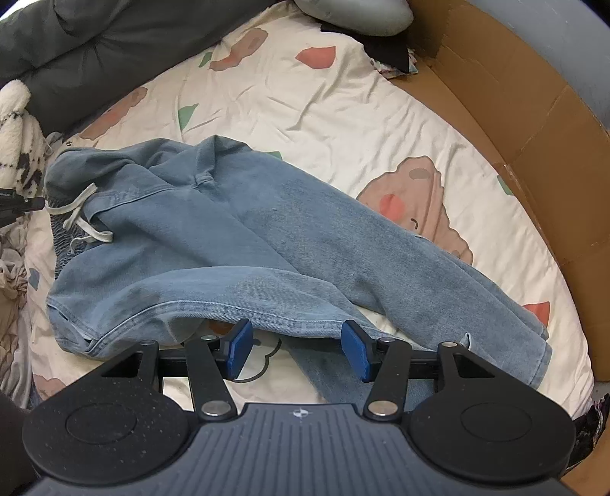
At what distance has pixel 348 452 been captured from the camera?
45mm

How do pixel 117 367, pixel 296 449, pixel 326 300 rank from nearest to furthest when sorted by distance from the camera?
1. pixel 296 449
2. pixel 117 367
3. pixel 326 300

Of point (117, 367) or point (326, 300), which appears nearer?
point (117, 367)

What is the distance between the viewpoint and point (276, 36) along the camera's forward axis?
1.509ft

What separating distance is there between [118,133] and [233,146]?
318 mm

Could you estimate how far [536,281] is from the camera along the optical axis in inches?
13.01

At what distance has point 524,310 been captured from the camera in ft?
0.99

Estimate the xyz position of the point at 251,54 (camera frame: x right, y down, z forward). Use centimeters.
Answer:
(-10.4, -43.0, 47.8)

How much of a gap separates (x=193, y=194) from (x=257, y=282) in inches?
6.39

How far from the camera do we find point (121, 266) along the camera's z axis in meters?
0.35

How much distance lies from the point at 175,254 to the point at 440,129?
467mm

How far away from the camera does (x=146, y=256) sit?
0.36 metres

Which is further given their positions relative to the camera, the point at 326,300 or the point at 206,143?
the point at 206,143

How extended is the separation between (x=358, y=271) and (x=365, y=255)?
0.072ft

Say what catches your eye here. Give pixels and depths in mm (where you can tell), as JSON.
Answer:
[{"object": "cardboard box", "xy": [534, 115]}, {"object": "patterned bed sheet", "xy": [343, 115], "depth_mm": 433}]

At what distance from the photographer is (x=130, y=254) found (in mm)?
352

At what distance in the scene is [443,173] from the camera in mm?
390

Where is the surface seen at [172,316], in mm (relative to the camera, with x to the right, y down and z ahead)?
(-125, 54, 254)
